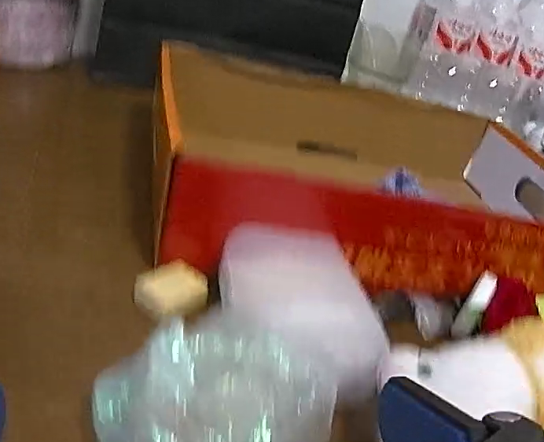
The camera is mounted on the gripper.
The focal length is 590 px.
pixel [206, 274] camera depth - 12.6 inches
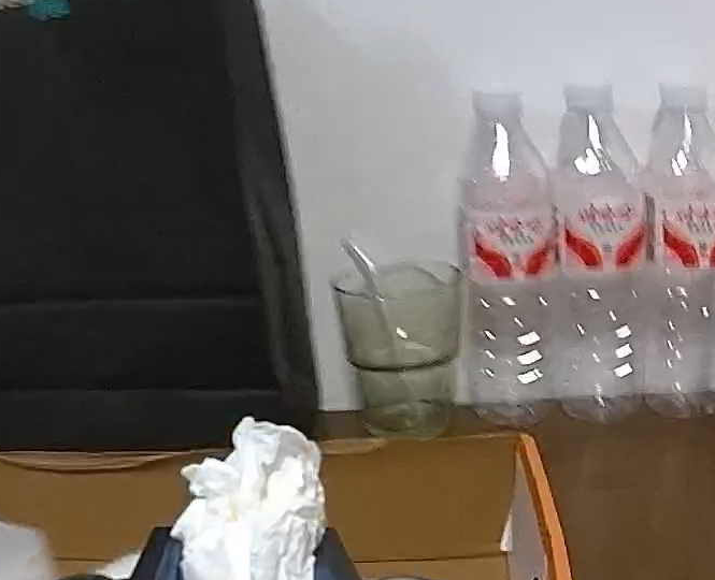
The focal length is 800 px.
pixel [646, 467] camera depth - 18.7 inches
